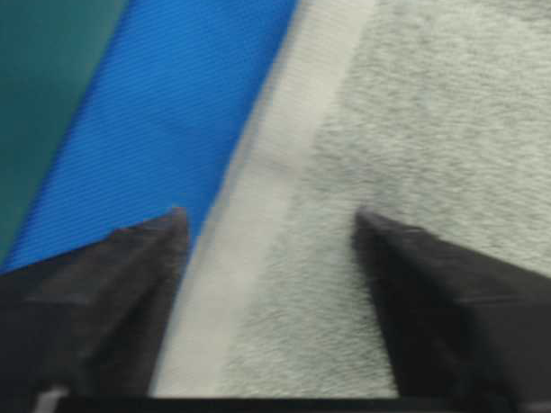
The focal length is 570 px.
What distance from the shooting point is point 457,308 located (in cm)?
9.5

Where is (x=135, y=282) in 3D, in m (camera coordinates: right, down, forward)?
(-0.030, 0.016, 0.124)

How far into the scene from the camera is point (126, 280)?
4.64 inches

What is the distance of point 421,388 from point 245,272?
4.7 centimetres

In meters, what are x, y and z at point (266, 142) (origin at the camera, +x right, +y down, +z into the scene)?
(-0.002, -0.015, 0.136)

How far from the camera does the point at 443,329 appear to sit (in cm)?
10.3

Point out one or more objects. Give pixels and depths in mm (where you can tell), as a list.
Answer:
- blue sheet (166,109): 143 mm
- flat hem band (282,153)

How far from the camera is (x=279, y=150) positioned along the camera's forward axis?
13.5 centimetres

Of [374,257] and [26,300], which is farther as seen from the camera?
[374,257]

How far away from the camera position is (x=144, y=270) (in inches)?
5.10

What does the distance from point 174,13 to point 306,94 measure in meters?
0.040

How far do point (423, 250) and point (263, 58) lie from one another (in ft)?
0.194

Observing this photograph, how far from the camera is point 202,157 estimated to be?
0.142 m

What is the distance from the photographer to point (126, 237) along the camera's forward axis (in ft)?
0.438

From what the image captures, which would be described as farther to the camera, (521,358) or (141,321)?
(141,321)

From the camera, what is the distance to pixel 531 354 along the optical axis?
0.088 meters
